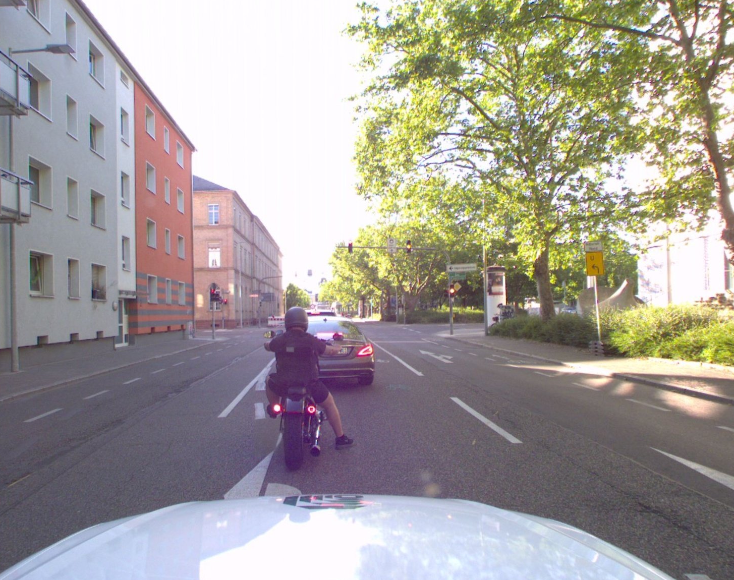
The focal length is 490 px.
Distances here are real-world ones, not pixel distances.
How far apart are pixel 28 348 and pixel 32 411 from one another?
710 centimetres

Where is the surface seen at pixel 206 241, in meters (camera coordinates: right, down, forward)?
(-16.23, -4.79, 47.44)

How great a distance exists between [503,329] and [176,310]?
1776cm

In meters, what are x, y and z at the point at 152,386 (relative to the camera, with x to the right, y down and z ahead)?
(-4.83, 2.12, 10.38)

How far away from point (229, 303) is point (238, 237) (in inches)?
306

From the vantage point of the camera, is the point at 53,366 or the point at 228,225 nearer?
the point at 53,366

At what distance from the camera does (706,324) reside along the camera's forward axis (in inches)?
545

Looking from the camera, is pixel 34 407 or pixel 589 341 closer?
pixel 34 407

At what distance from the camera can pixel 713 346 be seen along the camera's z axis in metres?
12.0

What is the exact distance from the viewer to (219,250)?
157 ft

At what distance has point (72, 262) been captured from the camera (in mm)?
16050

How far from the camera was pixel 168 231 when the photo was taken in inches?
1033

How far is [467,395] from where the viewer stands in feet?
29.6

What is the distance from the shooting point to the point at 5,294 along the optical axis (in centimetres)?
1206

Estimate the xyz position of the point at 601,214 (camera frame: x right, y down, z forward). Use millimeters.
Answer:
(9461, -3028, 21442)

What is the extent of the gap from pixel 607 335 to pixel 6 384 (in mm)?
16565

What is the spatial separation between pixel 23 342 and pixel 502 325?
20.5 m

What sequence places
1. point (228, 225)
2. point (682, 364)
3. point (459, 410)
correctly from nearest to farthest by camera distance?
point (459, 410)
point (682, 364)
point (228, 225)

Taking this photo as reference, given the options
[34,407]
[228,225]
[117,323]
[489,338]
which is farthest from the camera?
[228,225]

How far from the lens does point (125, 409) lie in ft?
25.7

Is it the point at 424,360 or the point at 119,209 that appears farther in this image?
the point at 119,209

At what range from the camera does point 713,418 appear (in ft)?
24.3

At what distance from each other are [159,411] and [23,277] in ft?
28.5
